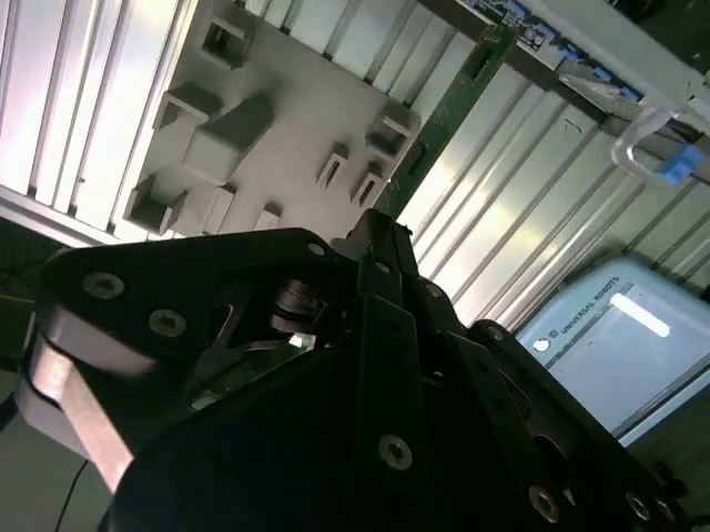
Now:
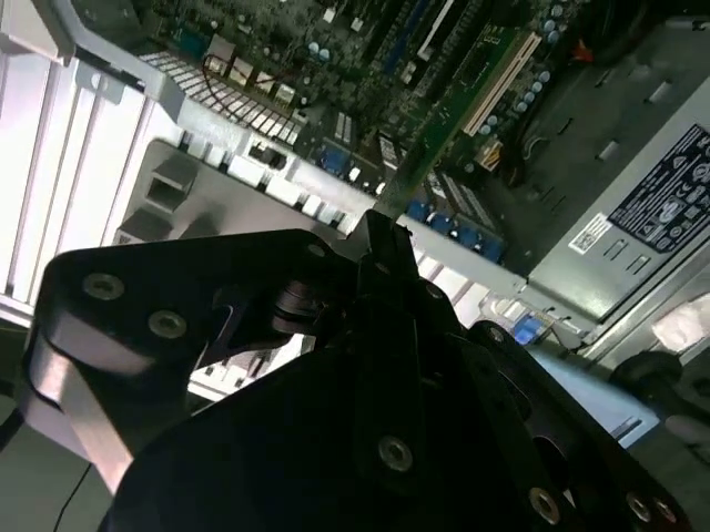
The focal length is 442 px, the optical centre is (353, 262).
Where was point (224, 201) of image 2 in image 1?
[285, 74]
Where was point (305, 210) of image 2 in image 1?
[377, 83]
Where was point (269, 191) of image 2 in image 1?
[336, 59]
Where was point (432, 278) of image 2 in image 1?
[512, 173]
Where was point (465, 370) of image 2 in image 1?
on the gripper
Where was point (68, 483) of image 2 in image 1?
[70, 468]
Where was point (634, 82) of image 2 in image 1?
out of view
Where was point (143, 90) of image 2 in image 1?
out of view
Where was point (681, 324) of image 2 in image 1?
out of view
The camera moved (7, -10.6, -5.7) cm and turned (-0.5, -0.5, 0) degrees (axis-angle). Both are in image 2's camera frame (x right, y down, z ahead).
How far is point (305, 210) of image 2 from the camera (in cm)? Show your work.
Match in image 1: (377, 83)
Lens distortion: small
Without the rotation = (377, 83) rotated by (0.5, 0.5, 0) degrees = (381, 78)
Parallax in y = 78 - 210 = -132 px
Pixels from centre = 78 - 262 = -184 px
Depth = (focal length * move down - pixels from centre * move ahead) / parallax = (442 * (-10.6) - (-184) * (-5.7)) / (-132) = (-4685.2 - 1048.8) / (-132) = -5734 / (-132) = 43.4 cm
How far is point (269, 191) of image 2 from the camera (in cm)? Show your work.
Match in image 1: (336, 59)
Lens distortion: small
Without the rotation = (336, 59) rotated by (0.5, 0.5, 0) degrees = (340, 54)
Parallax in y = 54 - 191 = -137 px
Pixels from centre = 54 - 262 = -208 px
Depth = (focal length * move down - pixels from centre * move ahead) / parallax = (442 * (-10.6) - (-208) * (-5.7)) / (-137) = (-4685.2 - 1185.6) / (-137) = -5870.8 / (-137) = 42.9 cm
